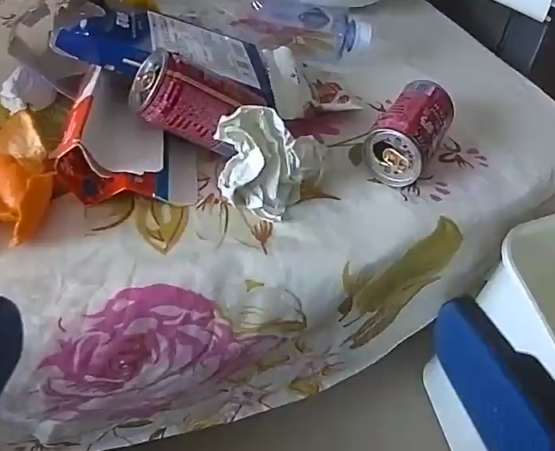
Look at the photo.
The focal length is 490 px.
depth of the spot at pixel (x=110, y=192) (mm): 305
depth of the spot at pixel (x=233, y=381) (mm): 349
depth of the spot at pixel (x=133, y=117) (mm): 317
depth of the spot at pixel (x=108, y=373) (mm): 271
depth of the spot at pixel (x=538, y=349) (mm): 366
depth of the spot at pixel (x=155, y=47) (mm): 327
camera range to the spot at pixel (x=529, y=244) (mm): 449
